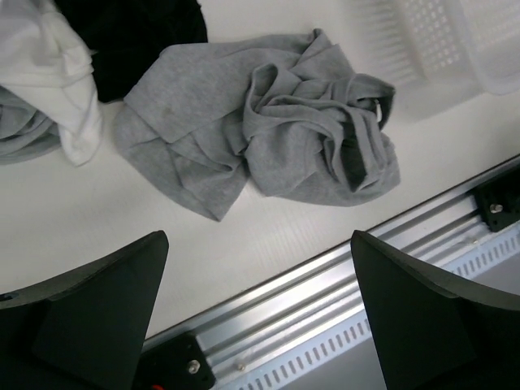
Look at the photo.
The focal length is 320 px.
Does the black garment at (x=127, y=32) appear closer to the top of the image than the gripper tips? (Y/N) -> Y
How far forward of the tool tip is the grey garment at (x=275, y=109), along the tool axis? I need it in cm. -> roughly 17.4 cm
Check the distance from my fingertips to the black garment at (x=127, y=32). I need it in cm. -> roughly 27.3 cm
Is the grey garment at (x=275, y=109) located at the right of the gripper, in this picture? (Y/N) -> Y
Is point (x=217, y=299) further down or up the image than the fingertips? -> down
